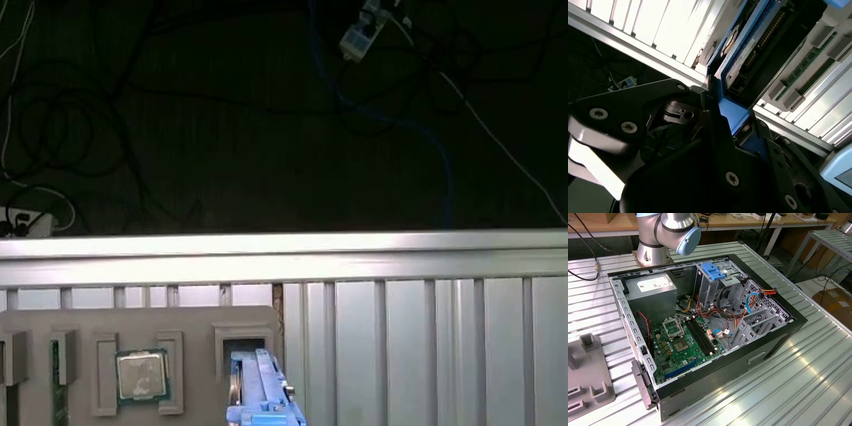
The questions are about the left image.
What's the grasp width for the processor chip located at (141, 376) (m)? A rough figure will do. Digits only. 0.04
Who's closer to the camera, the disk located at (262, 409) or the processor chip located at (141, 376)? disk
